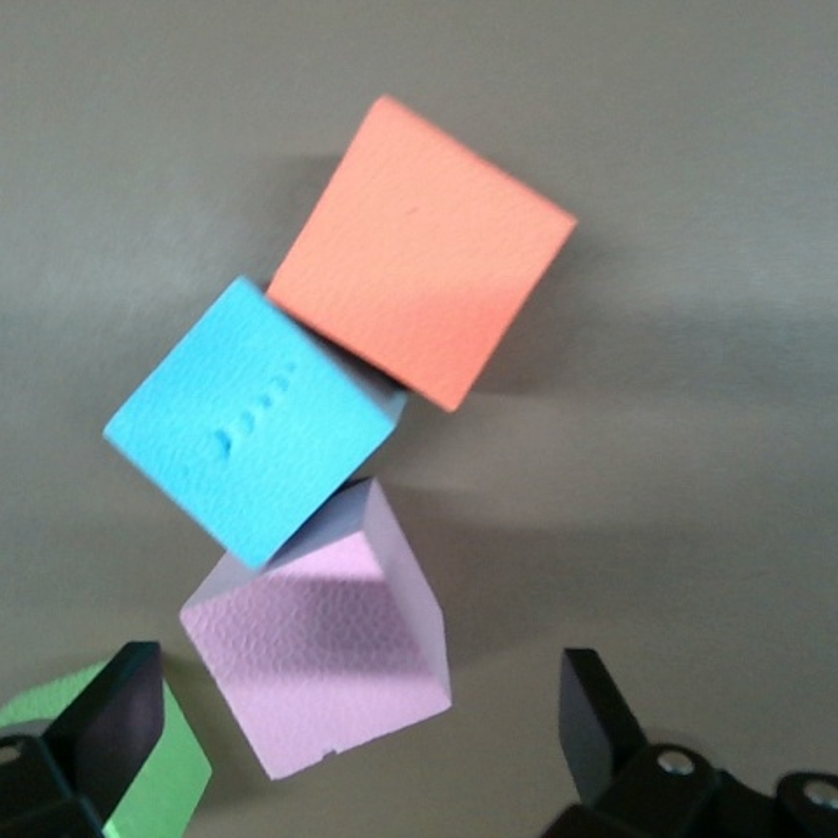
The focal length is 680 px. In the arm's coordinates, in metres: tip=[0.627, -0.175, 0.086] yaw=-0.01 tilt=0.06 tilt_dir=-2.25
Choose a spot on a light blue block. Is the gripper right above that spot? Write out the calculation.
Light blue block: pixel (254, 419)
Where the gripper would land: (372, 631)
Gap right in the image ≈ -0.031 m
Gap up in the image ≈ 0.062 m
Image right, in the arm's axes = (cos(yaw), sin(yaw)) = (cos(-0.01), sin(-0.01)) = (1.000, -0.010)
Image up, in the arm's axes = (-sin(yaw), cos(yaw)) = (0.010, 1.000)
Move = gap right × image right + gap up × image up = -0.031 × (1.000, -0.010) + 0.062 × (0.010, 1.000) = (-0.030, 0.062) m
Target = tip + move = (0.627, -0.175) + (-0.030, 0.062) = (0.597, -0.113) m
Length of the move = √((-0.030)² + 0.062²) = 0.069 m
Lined up (within 0.02 m)? 0.069 ≥ 0.02, so no
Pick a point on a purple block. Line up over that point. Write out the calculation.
Purple block: pixel (320, 646)
Where the gripper would land: (372, 631)
Gap right in the image ≈ -0.015 m
Gap up in the image ≈ -0.005 m
Image right, in the arm's axes = (cos(yaw), sin(yaw)) = (cos(-0.01), sin(-0.01)) = (1.000, -0.010)
Image up, in the arm's axes = (-sin(yaw), cos(yaw)) = (0.010, 1.000)
Move = gap right × image right + gap up × image up = -0.015 × (1.000, -0.010) + (-0.005) × (0.010, 1.000) = (-0.015, -0.005) m
Target = tip + move = (0.627, -0.175) + (-0.015, -0.005) = (0.612, -0.180) m
Length of the move = √((-0.015)² + (-0.005)²) = 0.016 m
Lined up to begin with (within 0.02 m)? 0.016 < 0.02, so yes
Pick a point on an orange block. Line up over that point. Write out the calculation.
Orange block: pixel (421, 252)
Where the gripper would land: (372, 631)
Gap right in the image ≈ 0.016 m
Gap up in the image ≈ 0.105 m
Image right, in the arm's axes = (cos(yaw), sin(yaw)) = (cos(-0.01), sin(-0.01)) = (1.000, -0.010)
Image up, in the arm's axes = (-sin(yaw), cos(yaw)) = (0.010, 1.000)
Move = gap right × image right + gap up × image up = 0.016 × (1.000, -0.010) + 0.105 × (0.010, 1.000) = (0.017, 0.105) m
Target = tip + move = (0.627, -0.175) + (0.017, 0.105) = (0.644, -0.070) m
Length of the move = √(0.017² + 0.105²) = 0.106 m
Lined up to begin with (within 0.02 m)? 0.106 ≥ 0.02, so no
